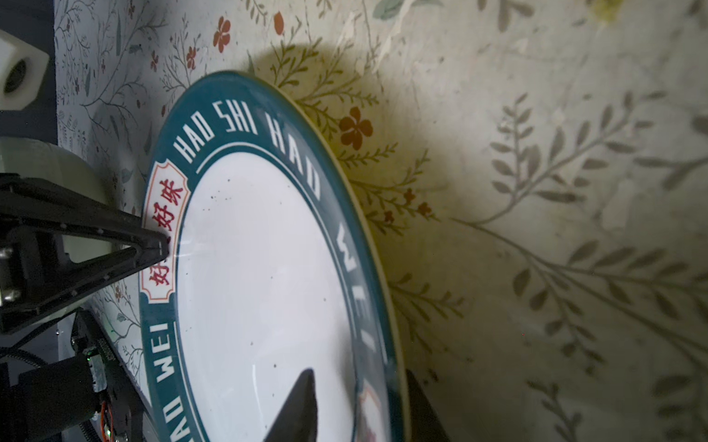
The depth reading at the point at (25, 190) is 173 mm.
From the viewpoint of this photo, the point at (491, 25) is 79 mm away.
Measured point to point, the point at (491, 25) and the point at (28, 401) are 439 mm apart.
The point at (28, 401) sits 288 mm from the camera.
